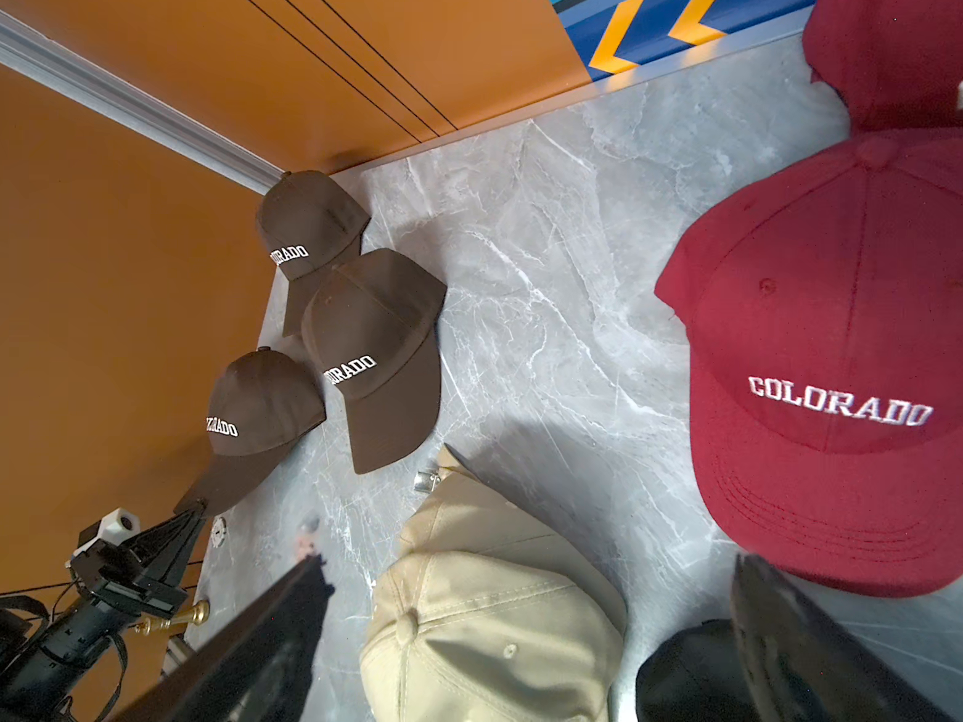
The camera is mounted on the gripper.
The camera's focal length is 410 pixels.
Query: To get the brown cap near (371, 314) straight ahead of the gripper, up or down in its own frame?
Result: down
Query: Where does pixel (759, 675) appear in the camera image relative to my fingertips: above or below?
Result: below
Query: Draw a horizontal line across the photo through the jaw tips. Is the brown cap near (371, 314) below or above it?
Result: above
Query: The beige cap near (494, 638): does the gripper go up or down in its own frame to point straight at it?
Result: down
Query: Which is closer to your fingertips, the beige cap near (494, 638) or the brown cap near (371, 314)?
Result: the beige cap
